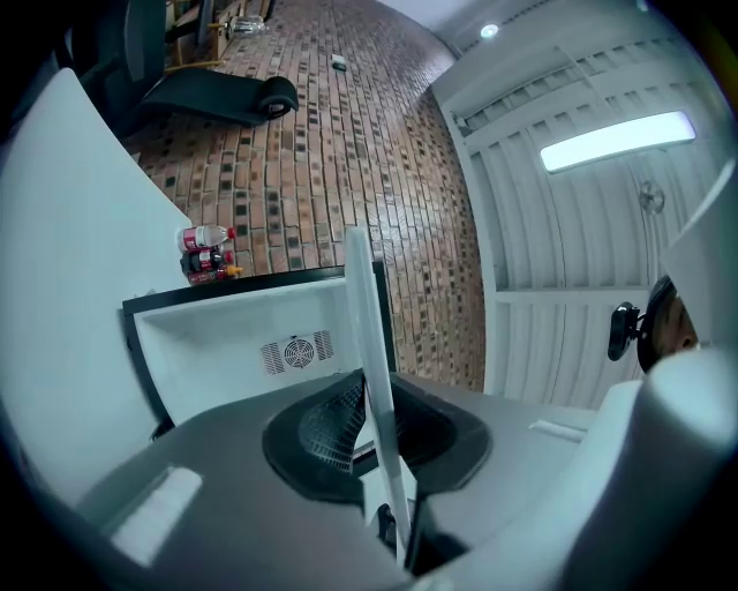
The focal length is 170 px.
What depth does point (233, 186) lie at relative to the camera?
1.547 feet

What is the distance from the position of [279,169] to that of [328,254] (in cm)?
40.0

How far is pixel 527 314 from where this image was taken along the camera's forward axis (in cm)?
133.7

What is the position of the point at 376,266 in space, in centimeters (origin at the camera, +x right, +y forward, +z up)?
(1.2, 32.0, 4.8)

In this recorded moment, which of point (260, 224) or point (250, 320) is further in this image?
point (260, 224)

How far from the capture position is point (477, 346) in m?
1.256

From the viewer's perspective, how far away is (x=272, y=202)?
0.548 meters

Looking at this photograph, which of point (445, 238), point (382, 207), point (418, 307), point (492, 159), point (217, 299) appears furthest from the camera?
point (492, 159)

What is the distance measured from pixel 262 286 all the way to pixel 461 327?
1.223 m

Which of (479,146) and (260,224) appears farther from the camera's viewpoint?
(479,146)

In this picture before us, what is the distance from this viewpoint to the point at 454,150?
1169 mm

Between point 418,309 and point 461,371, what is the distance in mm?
697

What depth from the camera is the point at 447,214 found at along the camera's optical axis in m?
1.051

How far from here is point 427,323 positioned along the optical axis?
0.940m

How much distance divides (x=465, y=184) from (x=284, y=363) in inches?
66.39

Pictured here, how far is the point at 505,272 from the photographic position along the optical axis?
1486mm

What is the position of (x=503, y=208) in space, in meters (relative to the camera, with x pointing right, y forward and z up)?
(1.305, 1.357, 0.819)
